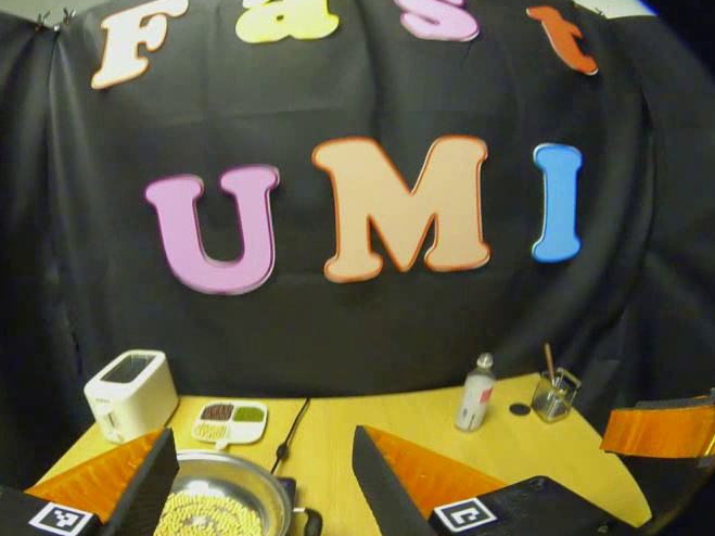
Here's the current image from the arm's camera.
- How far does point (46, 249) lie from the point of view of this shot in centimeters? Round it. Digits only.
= 57
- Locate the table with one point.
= (391, 407)
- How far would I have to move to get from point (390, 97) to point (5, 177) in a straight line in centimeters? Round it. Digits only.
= 94
